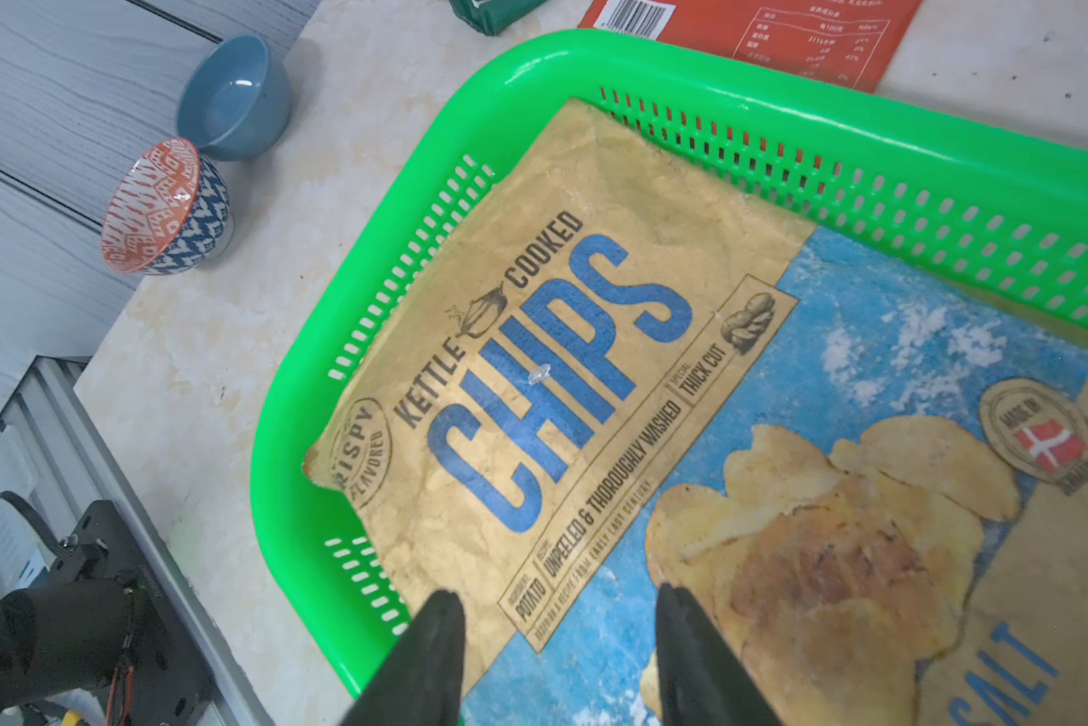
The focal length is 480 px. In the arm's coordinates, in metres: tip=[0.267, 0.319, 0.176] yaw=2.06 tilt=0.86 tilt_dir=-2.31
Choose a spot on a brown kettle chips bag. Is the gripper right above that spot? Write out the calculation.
Brown kettle chips bag: at (658, 388)
Spot straight below the gripper: (640, 563)
Gap right in the picture ~ 0.008 m
Gap up in the picture ~ 0.053 m
Picture right, in the arm's axes = (cos(yaw), sin(yaw)) = (cos(2.06), sin(2.06)) = (-0.470, 0.883)
Picture up, in the arm's axes = (-sin(yaw), cos(yaw)) = (-0.883, -0.470)
Move = gap right * picture right + gap up * picture up = 0.008 * (-0.470, 0.883) + 0.053 * (-0.883, -0.470) = (-0.051, -0.018) m
New position = tip + move = (0.267, 0.319) + (-0.051, -0.018) = (0.216, 0.301) m
Length of the move = sqrt((-0.051)**2 + (-0.018)**2) = 0.054 m
Lined up (within 0.02 m)? 0.054 >= 0.02, so no
